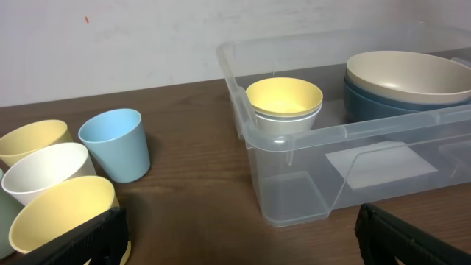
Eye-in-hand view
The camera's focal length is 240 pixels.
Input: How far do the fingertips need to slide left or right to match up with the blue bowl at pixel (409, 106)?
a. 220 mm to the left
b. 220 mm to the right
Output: b
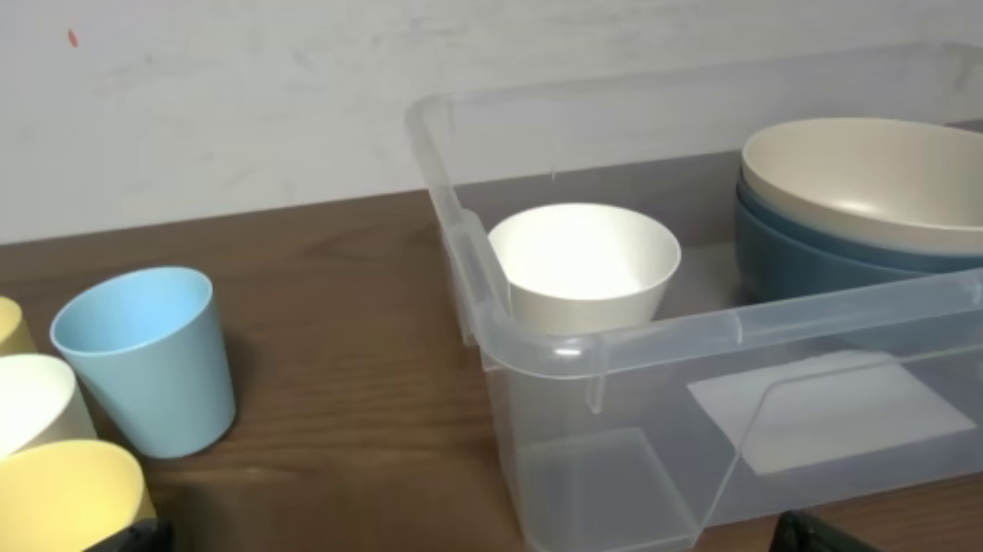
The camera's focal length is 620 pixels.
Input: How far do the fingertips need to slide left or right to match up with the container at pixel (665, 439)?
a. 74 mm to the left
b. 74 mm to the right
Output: b
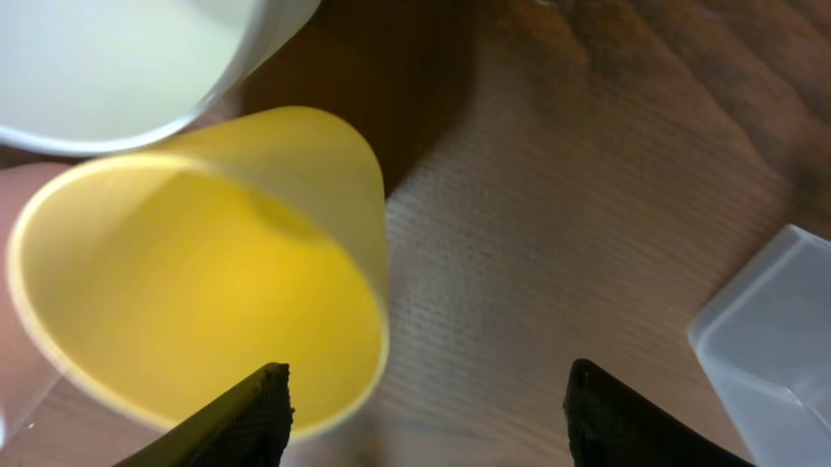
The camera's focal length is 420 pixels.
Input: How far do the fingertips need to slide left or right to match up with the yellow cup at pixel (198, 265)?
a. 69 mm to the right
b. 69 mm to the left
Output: b
